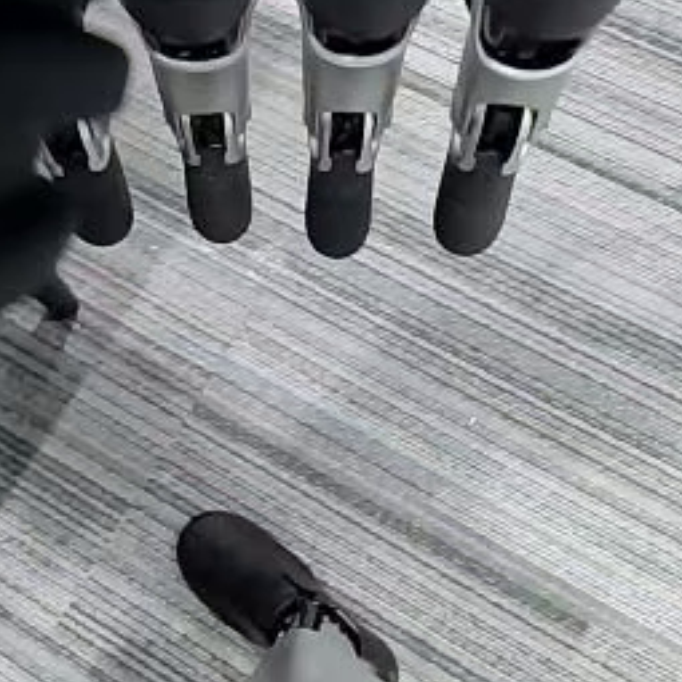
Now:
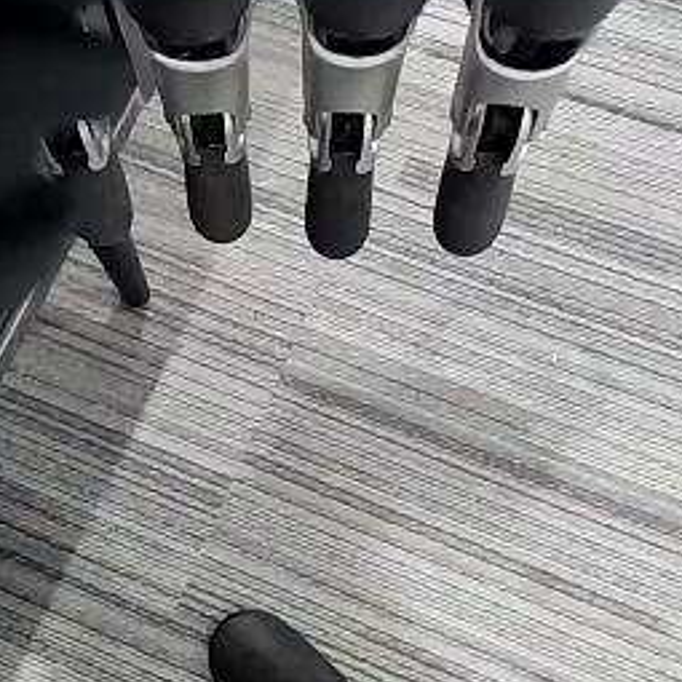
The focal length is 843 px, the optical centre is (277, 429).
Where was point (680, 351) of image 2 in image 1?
[604, 431]
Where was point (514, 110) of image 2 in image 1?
on the gripper
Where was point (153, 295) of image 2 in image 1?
[82, 308]
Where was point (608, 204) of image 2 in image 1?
[557, 265]
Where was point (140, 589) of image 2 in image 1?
[25, 602]
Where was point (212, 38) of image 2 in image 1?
on the gripper
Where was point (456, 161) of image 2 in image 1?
on the gripper
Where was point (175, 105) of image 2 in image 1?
on the gripper
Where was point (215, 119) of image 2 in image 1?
on the gripper
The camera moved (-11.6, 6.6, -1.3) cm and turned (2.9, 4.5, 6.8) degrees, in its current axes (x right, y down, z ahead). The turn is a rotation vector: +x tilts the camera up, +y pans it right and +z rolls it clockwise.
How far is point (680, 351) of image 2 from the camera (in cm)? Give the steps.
In image 1: (604, 431)
Lens distortion: small
With the camera's turn undone = (604, 431) rotated by (-2.9, -4.5, -6.8) degrees = (531, 439)
Parallax in x = 531 − 680 = -149 px
Pixels from centre = 531 − 277 = 254 px
Depth = (focal length × move right − pixels from centre × move ahead) ÷ parallax = (843 × (-11.6) − 254 × (-1.3)) ÷ (-149) = (-9778.8 − (-330.2)) ÷ (-149) = -9448.6 ÷ (-149) = 63.4 cm
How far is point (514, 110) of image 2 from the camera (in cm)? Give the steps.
In image 1: it moves with the camera, so can't triangulate
Depth ≈ 13.3 cm
